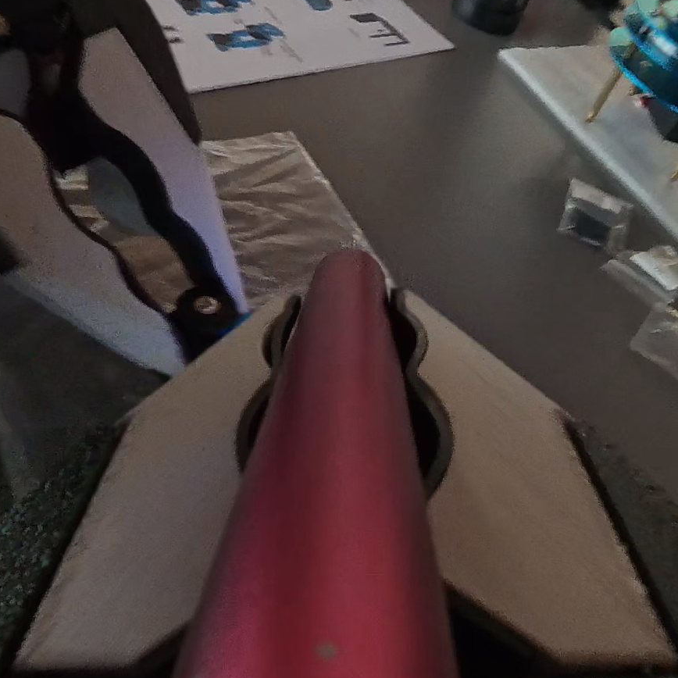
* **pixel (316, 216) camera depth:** 32 cm
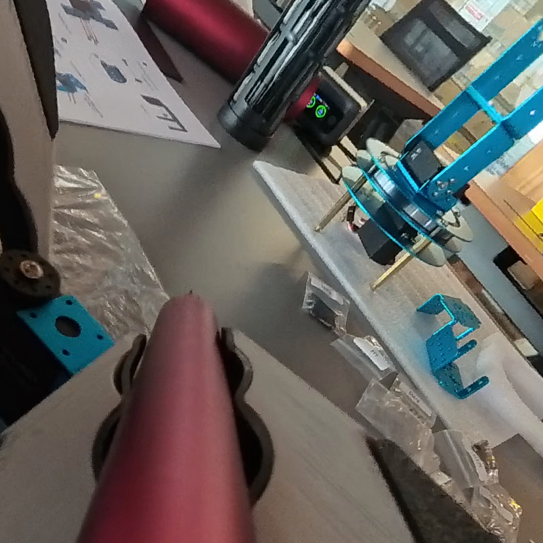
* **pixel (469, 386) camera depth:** 43 cm
